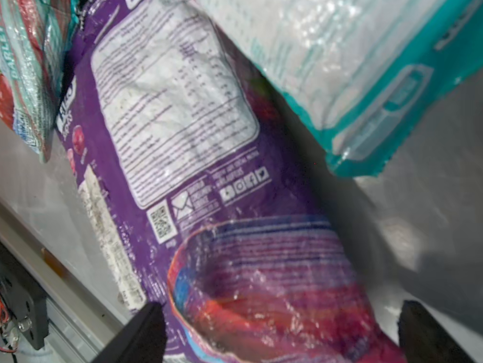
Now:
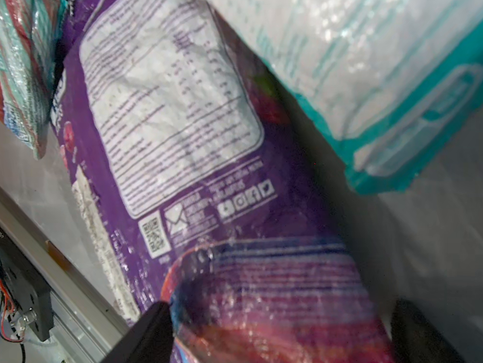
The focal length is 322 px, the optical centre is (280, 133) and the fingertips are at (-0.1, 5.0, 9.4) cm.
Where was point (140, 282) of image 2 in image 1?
[148, 268]
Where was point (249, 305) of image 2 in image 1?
[248, 277]
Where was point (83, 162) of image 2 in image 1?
[93, 161]
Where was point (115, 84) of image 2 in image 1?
[126, 88]
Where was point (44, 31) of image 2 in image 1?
[55, 43]
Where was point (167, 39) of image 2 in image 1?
[174, 48]
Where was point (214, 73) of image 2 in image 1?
[215, 76]
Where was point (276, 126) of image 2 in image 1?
[270, 122]
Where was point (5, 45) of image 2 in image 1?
[19, 56]
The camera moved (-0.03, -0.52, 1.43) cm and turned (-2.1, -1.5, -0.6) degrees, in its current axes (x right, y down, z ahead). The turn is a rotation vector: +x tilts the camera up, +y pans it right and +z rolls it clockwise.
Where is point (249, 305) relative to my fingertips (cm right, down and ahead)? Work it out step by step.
Same point in image 1: (248, 277)
Lens distortion: small
Without the rotation = (248, 277) rotated by (2.1, 1.5, 0.6) degrees = (256, 262)
Parallax in y = 262 − 305 = -43 px
Pixels from centre = 262 − 133 = 129 px
Depth = (focal length × move down − pixels from centre × move ahead) ÷ parallax = (322 × (-0.52) − 129 × 1.43) ÷ (-43) = (-167.44 − 184.47) ÷ (-43) = -351.91 ÷ (-43) = 8.2 cm
Right of the camera ≈ -0.8 cm
Down from the camera ≈ 4.1 cm
Offset = (right, down, depth) − fingertips = (-0.8, 4.1, 8.2) − (-0.1, 5.0, 9.4) = (-0.7, -0.9, -1.2) cm
Between the fingers? maybe
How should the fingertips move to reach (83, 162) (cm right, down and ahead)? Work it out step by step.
Same point in image 1: (93, 161)
Lens distortion: small
Without the rotation = (93, 161) rotated by (2.1, 1.5, 0.6) degrees = (104, 147)
Parallax in x = 104 − 83 = 21 px
Pixels from centre = 104 − 280 = -176 px
Depth = (focal length × move right − pixels from centre × move ahead) ÷ parallax = (322 × (-0.03) − (-176) × 1.43) ÷ 21 = (-9.66 − (-251.68)) ÷ 21 = 242.02 ÷ 21 = 11.5 cm
Right of the camera = (x − centre x) × depth ÷ focal length = (83 − 280) × 11.5 ÷ 322 = -7.0 cm
Down from the camera = (y − centre y) × depth ÷ focal length = (162 − 133) × 11.5 ÷ 322 = 1.0 cm
Offset = (right, down, depth) − fingertips = (-7.0, 1.0, 11.5) − (-0.1, 5.0, 9.4) = (-6.9, -4.0, 2.1) cm
Between the fingers? no
